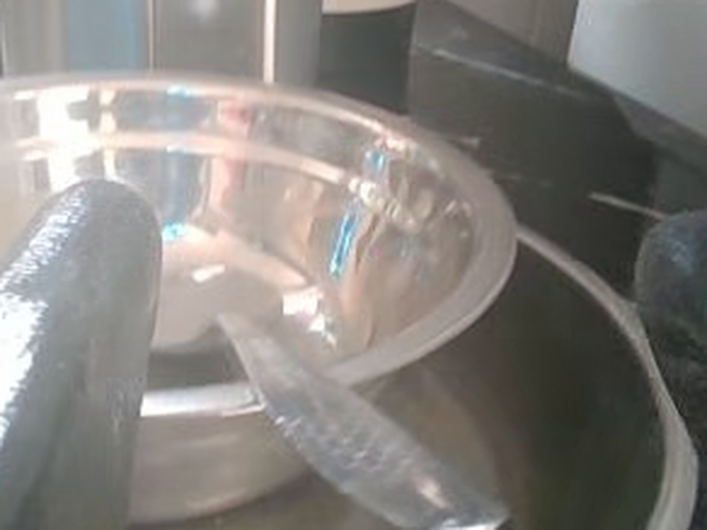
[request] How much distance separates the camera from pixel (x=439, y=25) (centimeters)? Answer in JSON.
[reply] {"answer_cm": 50.7}
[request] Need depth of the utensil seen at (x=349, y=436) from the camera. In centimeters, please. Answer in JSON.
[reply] {"answer_cm": 13.8}
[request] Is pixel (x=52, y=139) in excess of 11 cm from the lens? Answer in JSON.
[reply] {"answer": true}
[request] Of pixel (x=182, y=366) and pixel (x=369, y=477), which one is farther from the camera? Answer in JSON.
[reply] {"answer": "pixel (x=182, y=366)"}
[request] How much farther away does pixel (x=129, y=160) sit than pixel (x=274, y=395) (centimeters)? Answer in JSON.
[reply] {"answer_cm": 9.0}
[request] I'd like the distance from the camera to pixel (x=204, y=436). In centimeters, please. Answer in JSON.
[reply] {"answer_cm": 16.1}
